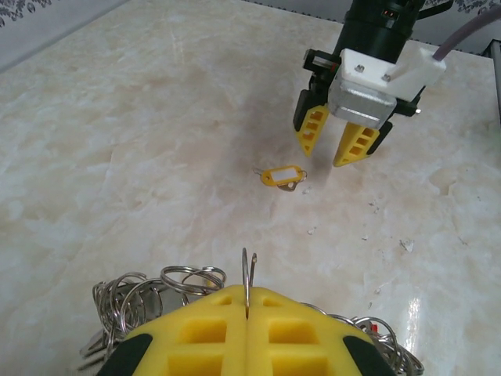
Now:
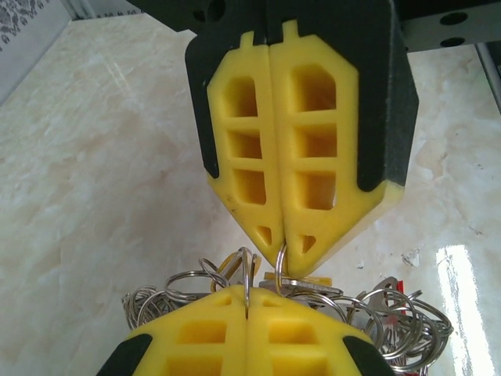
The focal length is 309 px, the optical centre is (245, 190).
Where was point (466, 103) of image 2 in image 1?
[481, 151]
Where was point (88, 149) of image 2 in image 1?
[154, 84]
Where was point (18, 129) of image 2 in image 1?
[94, 50]
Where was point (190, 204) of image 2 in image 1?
[234, 152]
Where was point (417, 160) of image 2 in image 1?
[430, 178]
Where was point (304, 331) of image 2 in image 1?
on the gripper
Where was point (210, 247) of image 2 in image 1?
[244, 188]
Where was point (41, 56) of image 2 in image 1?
[127, 0]
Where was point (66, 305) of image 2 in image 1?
[108, 194]
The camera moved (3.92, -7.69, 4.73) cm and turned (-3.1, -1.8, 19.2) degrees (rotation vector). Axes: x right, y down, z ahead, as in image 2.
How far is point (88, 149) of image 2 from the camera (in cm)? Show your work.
Match in image 1: (154, 84)
Lens distortion: small
With the camera's turn undone = (154, 84) rotated by (3.1, 1.8, -19.2) degrees = (130, 101)
Disparity in y = 101 − 149 = -48 px
Pixels from centre = 101 − 190 = -89 px
Depth = (focal length × move down − pixels from centre × move ahead) ÷ disparity = (309 × (-7.69) − (-89) × 4.73) ÷ (-48) = (-2376.21 − (-420.97)) ÷ (-48) = -1955.24 ÷ (-48) = 40.7 cm
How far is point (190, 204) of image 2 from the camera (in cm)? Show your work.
Match in image 1: (234, 152)
Lens distortion: small
With the camera's turn undone = (234, 152) rotated by (3.1, 1.8, -19.2) degrees = (229, 139)
Disparity in y = 139 − 204 = -65 px
Pixels from centre = 139 − 190 = -51 px
Depth = (focal length × move down − pixels from centre × move ahead) ÷ disparity = (309 × (-7.69) − (-51) × 4.73) ÷ (-65) = (-2376.21 − (-241.23)) ÷ (-65) = -2134.98 ÷ (-65) = 32.8 cm
